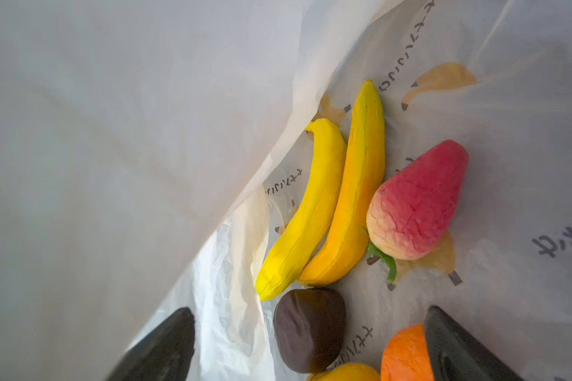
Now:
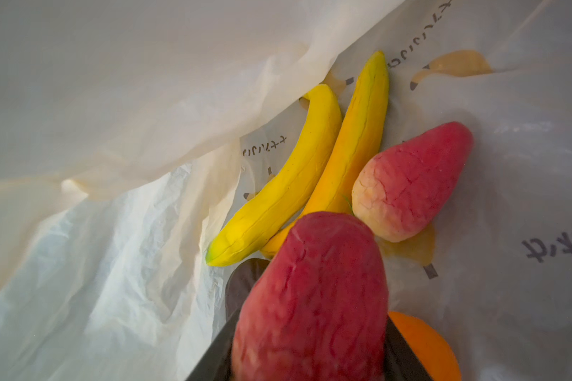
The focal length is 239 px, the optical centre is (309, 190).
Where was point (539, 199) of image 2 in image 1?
[541, 197]
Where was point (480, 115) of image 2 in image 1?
[471, 124]
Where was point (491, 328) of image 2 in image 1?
[520, 326]
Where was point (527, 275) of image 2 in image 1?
[543, 272]
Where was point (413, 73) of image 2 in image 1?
[403, 94]
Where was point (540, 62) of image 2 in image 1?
[518, 64]
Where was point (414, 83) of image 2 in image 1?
[405, 104]
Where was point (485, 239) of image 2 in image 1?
[498, 242]
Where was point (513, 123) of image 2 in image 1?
[504, 128]
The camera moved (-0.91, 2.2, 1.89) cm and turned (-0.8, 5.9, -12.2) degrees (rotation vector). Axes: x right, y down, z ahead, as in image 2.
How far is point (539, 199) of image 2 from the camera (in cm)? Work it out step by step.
Match in image 1: (541, 197)
Lens distortion: small
With the camera's turn undone = (541, 197) rotated by (0.8, -5.9, 12.2) degrees = (492, 235)
Parallax in x = 492 − 539 = -47 px
Pixels from centre = 492 − 309 = 183 px
Depth = (focal length × move right − pixels from centre × move ahead) / parallax = (239 × (-0.91) − 183 × 1.89) / (-47) = (-217.49 − 345.87) / (-47) = -563.36 / (-47) = 12.0 cm
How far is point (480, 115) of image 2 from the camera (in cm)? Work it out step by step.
Match in image 1: (471, 124)
Lens distortion: small
With the camera's turn undone = (471, 124) rotated by (0.8, -5.9, 12.2) degrees = (448, 156)
Parallax in y = 156 − 115 = 41 px
Pixels from centre = 156 − 190 = -34 px
Depth = (focal length × move down − pixels from centre × move ahead) / parallax = (239 × 2.2 − (-34) × 1.89) / 41 = (525.8 − (-64.26)) / 41 = 590.06 / 41 = 14.4 cm
